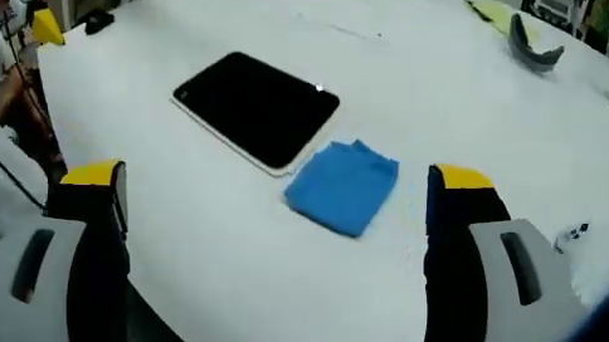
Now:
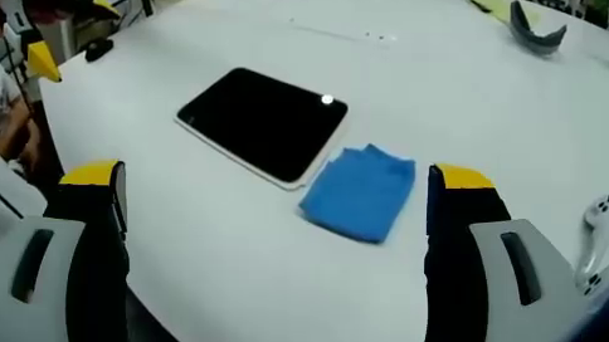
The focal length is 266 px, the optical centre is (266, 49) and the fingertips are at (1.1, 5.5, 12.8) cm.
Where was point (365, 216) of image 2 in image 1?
[347, 210]
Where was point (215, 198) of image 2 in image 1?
[205, 179]
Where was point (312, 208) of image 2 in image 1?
[297, 197]
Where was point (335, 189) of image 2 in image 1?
[320, 180]
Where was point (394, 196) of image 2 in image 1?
[376, 193]
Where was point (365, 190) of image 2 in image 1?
[349, 184]
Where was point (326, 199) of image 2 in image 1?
[311, 189]
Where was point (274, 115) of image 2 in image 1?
[267, 101]
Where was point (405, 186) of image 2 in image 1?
[388, 184]
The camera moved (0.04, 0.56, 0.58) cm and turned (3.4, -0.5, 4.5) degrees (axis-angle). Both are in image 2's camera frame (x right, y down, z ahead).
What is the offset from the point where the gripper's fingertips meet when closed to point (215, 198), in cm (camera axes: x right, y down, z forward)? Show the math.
Match in image 1: (205, 179)
Lens distortion: too large to triangulate
Depth ~ 27.3 cm
Right of the camera ~ -6.0 cm
Down from the camera ~ 17.4 cm
From the fingertips = (right, down, depth) - fingertips = (-6.0, 17.4, 27.3) - (1.1, 5.5, 12.8) = (-7.1, 11.9, 14.5) cm
Between the fingers? no
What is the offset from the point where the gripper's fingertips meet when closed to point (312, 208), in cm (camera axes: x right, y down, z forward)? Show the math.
Match in image 1: (297, 197)
Lens distortion: too large to triangulate
Depth ~ 24.0 cm
Right of the camera ~ 4.8 cm
Down from the camera ~ 16.6 cm
From the fingertips = (right, down, depth) - fingertips = (4.8, 16.6, 24.0) - (1.1, 5.5, 12.8) = (3.7, 11.1, 11.2) cm
Between the fingers? no
